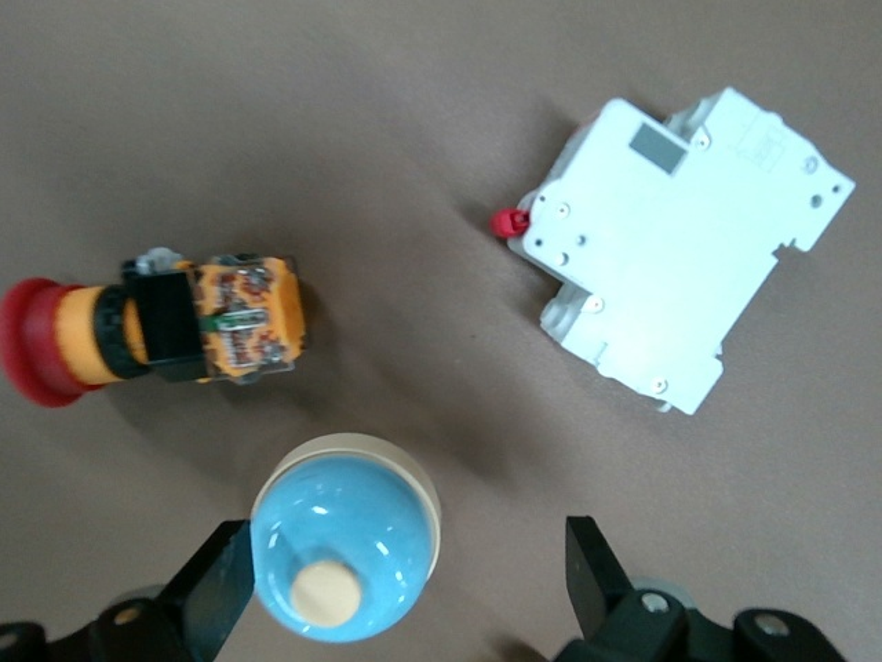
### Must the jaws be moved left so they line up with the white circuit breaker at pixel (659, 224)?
no

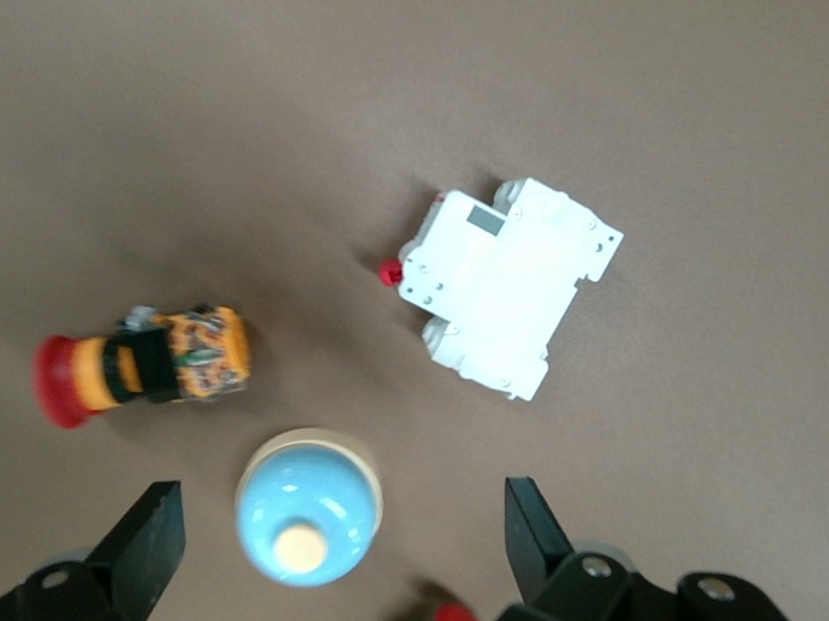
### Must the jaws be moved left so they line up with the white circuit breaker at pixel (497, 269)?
no

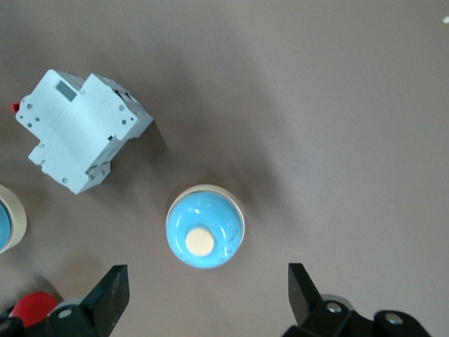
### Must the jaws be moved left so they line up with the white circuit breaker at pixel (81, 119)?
yes

